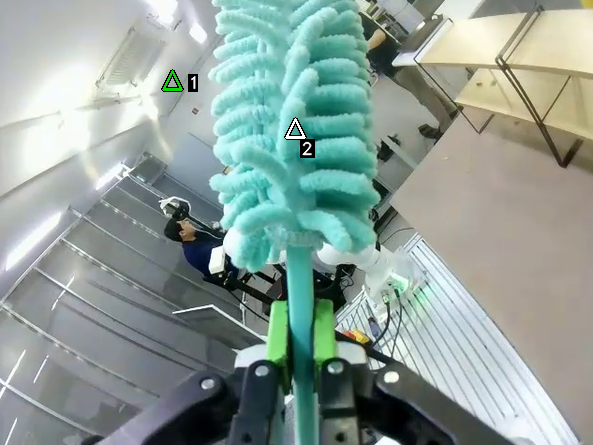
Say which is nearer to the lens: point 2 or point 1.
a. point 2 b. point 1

a.

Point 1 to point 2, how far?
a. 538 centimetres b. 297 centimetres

a.

